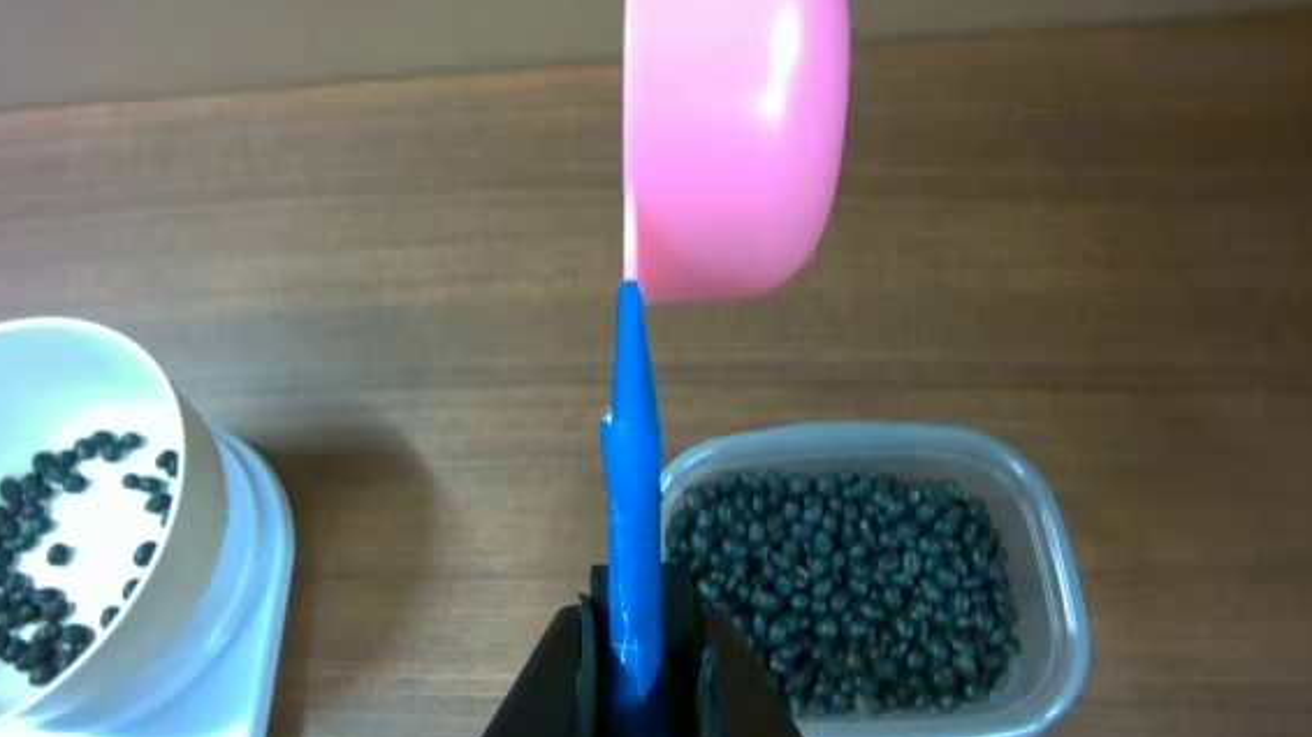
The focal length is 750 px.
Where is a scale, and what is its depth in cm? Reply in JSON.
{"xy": [175, 731], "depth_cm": 31.9}
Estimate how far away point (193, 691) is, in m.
0.324
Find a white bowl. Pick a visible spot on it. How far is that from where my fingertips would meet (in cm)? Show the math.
Where the fingertips would meet: pixel (646, 645), depth ≈ 9.5 cm
White bowl: pixel (31, 383), depth ≈ 33.6 cm
Forward = object depth − fingertip depth = 33.6 − 9.5 = 24.1 cm
Right of the fingertips ≈ -27.9 cm
Down from the fingertips ≈ -2.9 cm
Total distance = √(forward² + right² + down²) = √(24.1² + (-27.9)² + (-2.9)²) = 37.0 cm
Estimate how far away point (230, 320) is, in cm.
43.5
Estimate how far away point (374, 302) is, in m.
0.432
